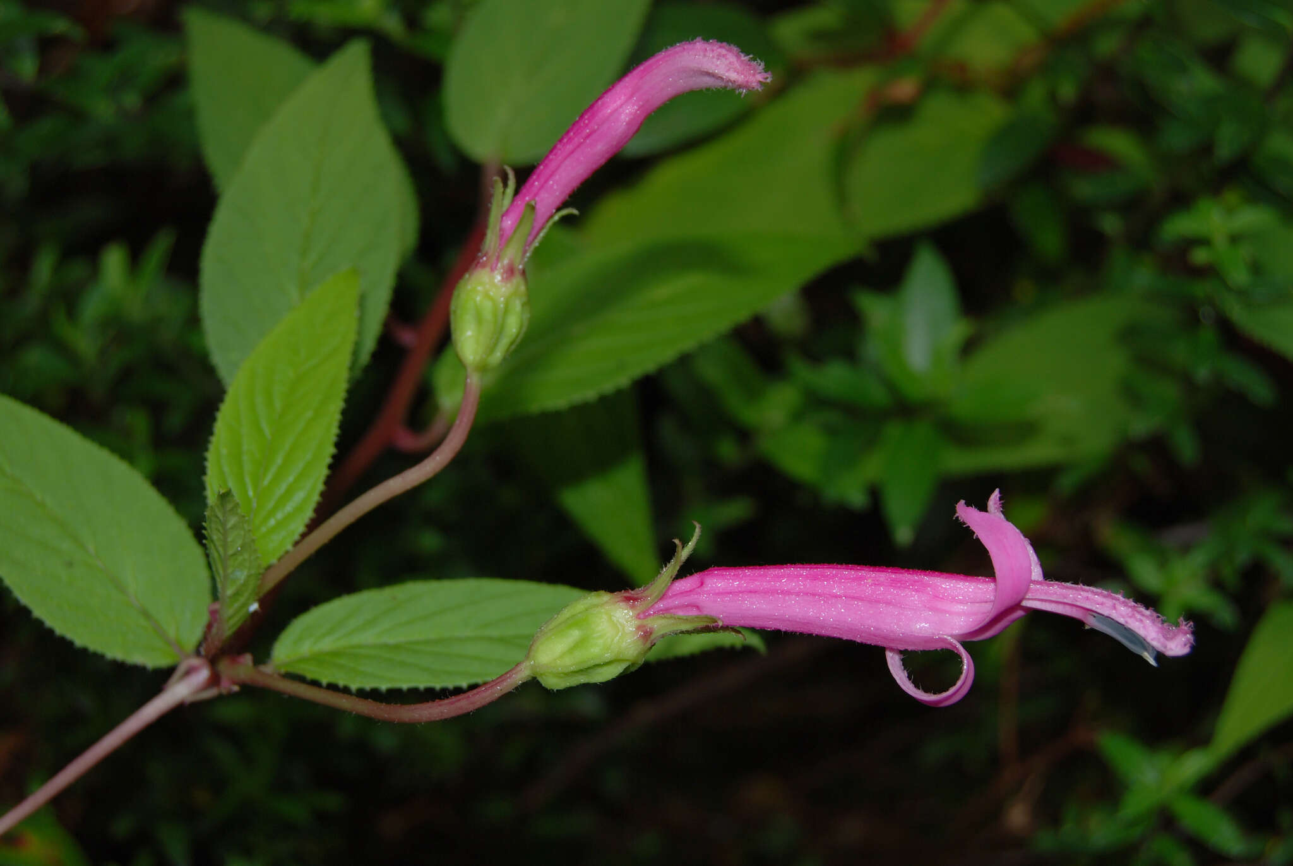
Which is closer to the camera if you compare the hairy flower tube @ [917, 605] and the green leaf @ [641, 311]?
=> hairy flower tube
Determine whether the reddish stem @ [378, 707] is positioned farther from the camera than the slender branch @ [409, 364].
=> No.
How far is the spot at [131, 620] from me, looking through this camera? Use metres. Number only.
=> 0.152
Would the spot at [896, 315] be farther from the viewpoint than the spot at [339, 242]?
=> Yes.
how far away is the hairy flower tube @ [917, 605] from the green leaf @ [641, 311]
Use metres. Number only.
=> 0.067
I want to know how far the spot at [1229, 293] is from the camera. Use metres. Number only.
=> 0.227
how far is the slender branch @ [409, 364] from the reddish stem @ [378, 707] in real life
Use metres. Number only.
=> 0.064
